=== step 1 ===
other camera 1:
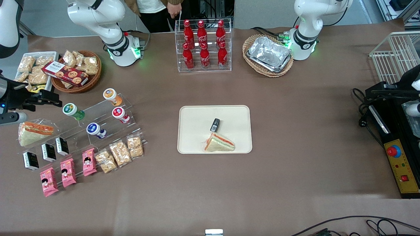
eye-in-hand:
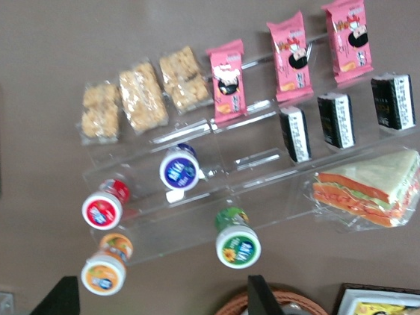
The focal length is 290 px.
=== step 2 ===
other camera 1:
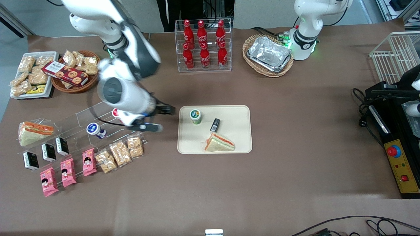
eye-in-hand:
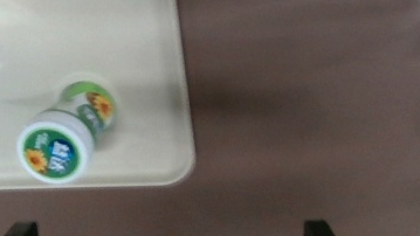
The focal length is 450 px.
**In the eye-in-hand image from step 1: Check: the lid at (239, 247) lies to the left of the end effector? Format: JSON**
{"answer": false}

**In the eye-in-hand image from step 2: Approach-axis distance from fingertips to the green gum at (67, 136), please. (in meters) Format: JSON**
{"answer_m": 0.172}

